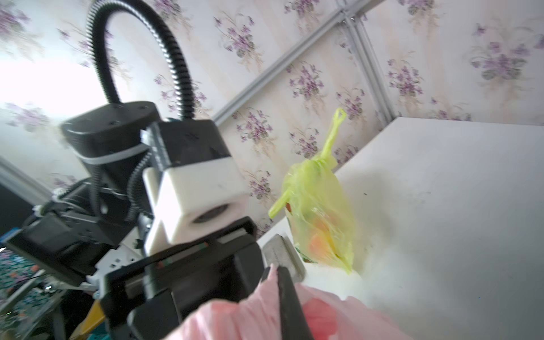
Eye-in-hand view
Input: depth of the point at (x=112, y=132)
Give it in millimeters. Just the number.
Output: 131
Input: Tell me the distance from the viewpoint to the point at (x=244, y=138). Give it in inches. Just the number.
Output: 25.6
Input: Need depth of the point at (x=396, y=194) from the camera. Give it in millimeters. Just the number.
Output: 467
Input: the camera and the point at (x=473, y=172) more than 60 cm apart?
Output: No.
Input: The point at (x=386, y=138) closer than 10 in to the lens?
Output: No.
